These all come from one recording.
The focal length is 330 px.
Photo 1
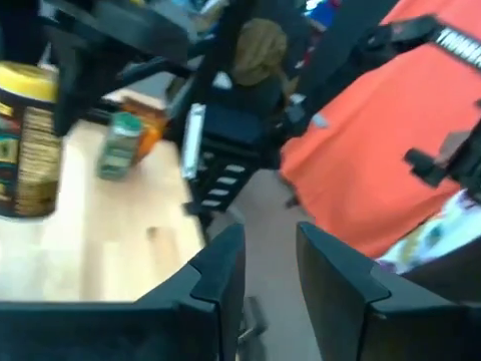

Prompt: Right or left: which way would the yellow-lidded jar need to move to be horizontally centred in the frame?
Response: right

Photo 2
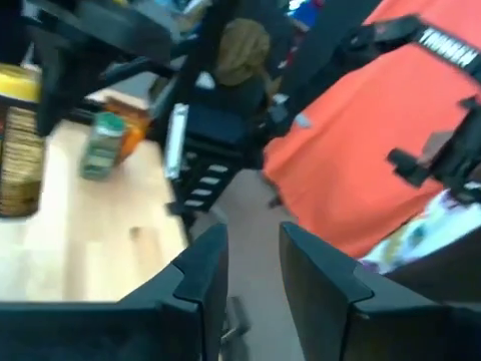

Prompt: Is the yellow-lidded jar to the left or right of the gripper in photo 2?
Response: left

